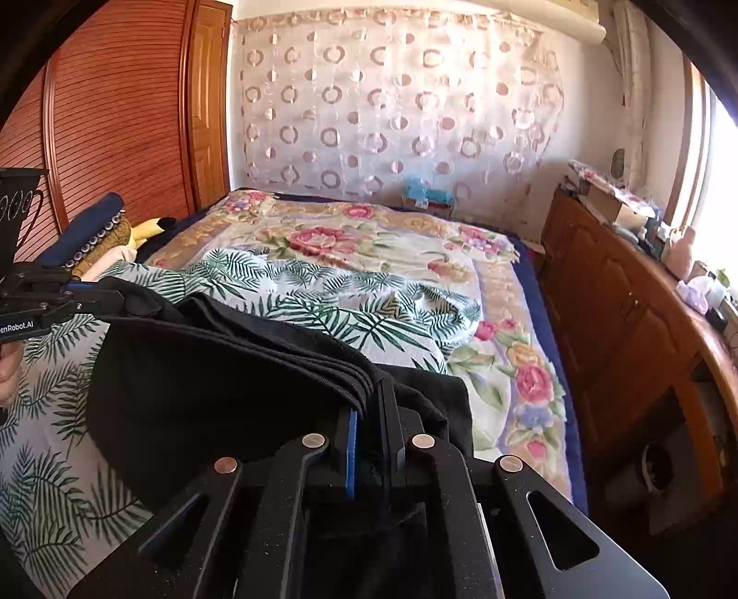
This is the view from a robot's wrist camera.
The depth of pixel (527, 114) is 130.7 cm.
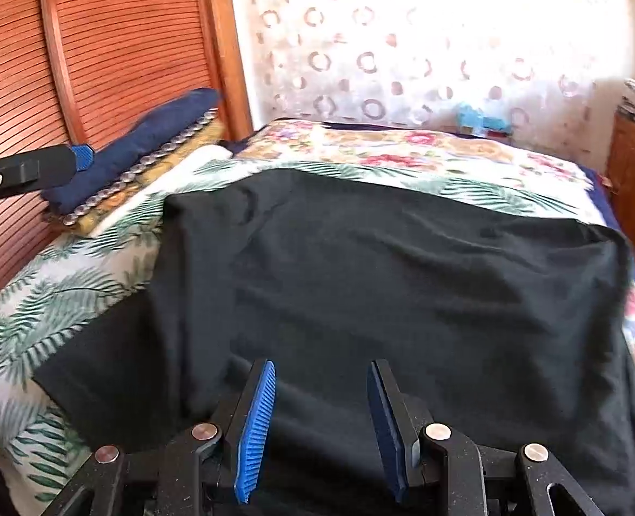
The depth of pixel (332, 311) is 23.1 cm.
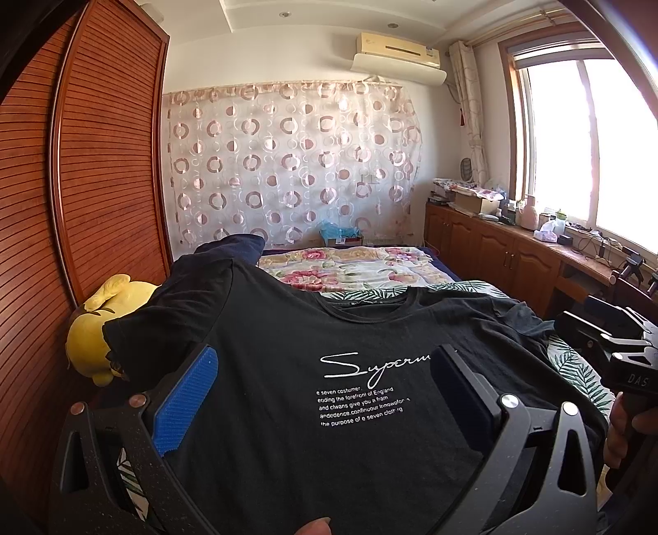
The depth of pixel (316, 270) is 125.4 cm.
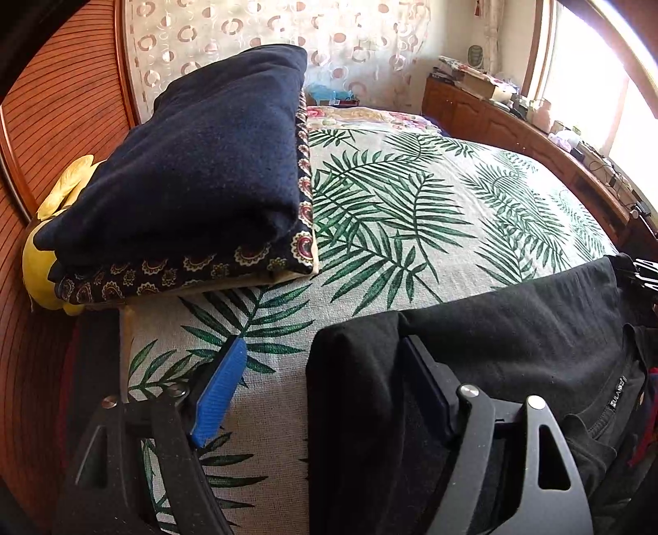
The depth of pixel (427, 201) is 20.1 cm.
